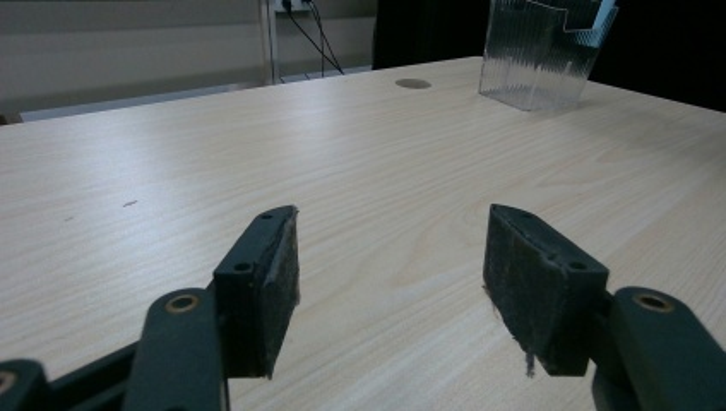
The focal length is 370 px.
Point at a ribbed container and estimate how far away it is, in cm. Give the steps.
Pixel: (545, 35)
Edges: (485, 55), (596, 55)
Span in the image = 596 - 485 = 111 px
True span ~ 12.2 cm
Depth = focal length * true span / span in the image = 370 * 12.2 / 111 = 40.7 cm
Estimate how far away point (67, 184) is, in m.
0.256
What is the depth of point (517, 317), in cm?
8.4
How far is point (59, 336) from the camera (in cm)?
15.6
